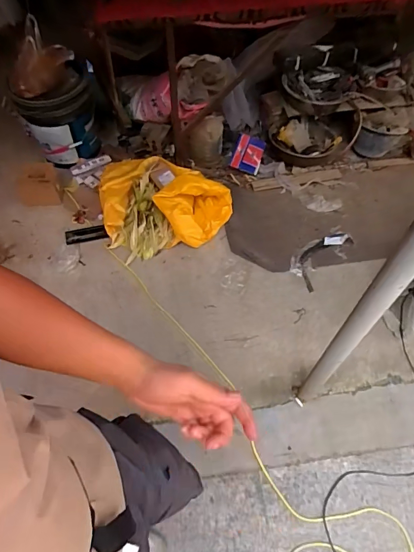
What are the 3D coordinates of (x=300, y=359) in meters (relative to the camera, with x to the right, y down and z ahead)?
(0.367, 0.326, 1.504)

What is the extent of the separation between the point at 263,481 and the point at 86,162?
171.0 centimetres

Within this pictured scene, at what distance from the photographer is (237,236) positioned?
5.875 ft

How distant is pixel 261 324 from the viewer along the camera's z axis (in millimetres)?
1609

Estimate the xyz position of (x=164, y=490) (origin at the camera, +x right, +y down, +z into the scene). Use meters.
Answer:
(-0.081, 0.414, 0.744)

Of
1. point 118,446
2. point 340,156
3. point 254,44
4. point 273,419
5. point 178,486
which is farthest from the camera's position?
point 340,156

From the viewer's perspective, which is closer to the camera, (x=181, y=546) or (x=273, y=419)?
(x=181, y=546)

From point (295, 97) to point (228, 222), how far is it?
27.21 inches

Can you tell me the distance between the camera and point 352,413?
1431 millimetres

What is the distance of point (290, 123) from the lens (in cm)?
189.9

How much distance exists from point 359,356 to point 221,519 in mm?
747

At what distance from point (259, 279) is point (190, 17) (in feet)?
3.341

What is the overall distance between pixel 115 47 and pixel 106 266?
130.6 centimetres

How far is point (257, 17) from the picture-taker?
1.375 m

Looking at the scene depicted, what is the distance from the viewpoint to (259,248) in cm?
174.9

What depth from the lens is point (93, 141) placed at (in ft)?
6.596

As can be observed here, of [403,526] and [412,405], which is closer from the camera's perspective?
[403,526]

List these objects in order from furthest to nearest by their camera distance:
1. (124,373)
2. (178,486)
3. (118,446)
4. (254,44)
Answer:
(254,44), (178,486), (118,446), (124,373)

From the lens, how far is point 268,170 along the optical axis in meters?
1.947

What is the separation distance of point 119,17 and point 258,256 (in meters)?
1.044

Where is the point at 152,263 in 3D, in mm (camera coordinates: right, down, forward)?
(-250, -55, 1749)

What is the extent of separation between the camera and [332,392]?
1453 millimetres

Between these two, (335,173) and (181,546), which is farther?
(335,173)
